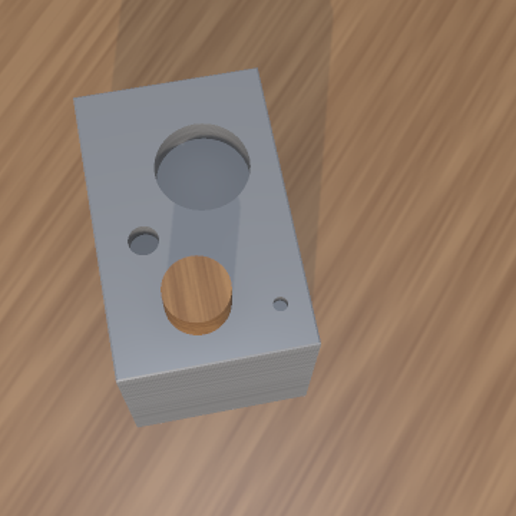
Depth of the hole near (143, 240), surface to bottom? 0.006 m
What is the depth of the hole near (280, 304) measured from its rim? 0.003 m
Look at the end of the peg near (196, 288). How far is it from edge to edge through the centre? 0.019 m
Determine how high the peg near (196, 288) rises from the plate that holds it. 0.012 m
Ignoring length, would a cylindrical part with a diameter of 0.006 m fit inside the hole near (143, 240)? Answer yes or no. yes
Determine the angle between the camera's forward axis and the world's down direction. 21°
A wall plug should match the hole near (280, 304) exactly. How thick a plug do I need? 0.004 m
